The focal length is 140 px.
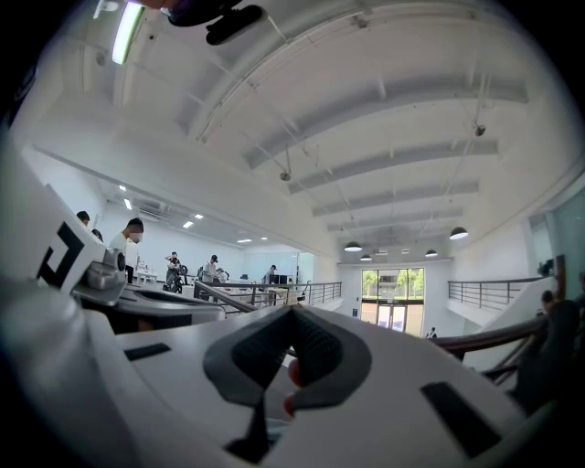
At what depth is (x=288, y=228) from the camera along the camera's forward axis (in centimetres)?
379.3

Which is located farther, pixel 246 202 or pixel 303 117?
pixel 246 202

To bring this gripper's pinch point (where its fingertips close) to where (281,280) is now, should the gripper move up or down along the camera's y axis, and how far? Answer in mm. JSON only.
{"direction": "down", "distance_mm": 1404}

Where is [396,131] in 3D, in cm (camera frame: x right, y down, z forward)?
(180.1, -187.8, 176.4)

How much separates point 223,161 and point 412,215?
5.62m

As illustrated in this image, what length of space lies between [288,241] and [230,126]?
299.8 cm

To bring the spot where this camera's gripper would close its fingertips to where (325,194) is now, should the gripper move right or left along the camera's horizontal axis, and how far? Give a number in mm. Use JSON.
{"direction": "right", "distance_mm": 919}

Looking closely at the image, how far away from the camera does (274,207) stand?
3418 mm

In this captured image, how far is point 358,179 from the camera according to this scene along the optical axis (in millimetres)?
3147

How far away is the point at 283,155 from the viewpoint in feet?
8.41

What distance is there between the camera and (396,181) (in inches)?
115.39

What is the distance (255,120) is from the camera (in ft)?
5.98

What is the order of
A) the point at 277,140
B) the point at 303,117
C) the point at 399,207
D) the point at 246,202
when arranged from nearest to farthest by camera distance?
the point at 303,117 < the point at 277,140 < the point at 246,202 < the point at 399,207

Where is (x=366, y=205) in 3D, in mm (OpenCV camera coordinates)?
(2149, -952, 3846)

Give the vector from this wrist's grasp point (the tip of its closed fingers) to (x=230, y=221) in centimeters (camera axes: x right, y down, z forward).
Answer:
(-118.1, -33.3, 231.7)

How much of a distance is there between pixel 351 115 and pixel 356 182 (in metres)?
1.90

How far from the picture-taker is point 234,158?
8.035 feet

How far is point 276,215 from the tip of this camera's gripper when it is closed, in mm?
3425

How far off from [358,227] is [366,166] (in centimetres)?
273.5

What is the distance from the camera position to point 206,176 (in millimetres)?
2041

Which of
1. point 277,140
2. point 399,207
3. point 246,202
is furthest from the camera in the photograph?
point 399,207

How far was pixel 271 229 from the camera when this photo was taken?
10.694 ft

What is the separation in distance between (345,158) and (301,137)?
1150 mm

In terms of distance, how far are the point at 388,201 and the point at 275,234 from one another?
331.8 centimetres

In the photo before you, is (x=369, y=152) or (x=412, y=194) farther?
(x=412, y=194)

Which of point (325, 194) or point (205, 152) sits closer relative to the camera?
point (205, 152)

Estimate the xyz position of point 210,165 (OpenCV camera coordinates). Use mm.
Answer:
(-1514, -1278, 2106)
